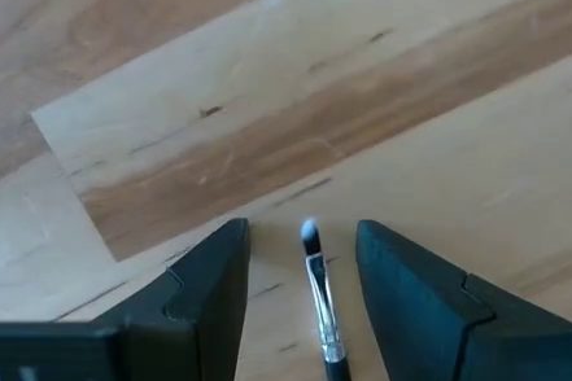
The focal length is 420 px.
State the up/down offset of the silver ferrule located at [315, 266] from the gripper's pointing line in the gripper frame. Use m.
Down by 0.007 m
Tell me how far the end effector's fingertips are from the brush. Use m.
0.042 m
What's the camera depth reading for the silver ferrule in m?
0.111 m
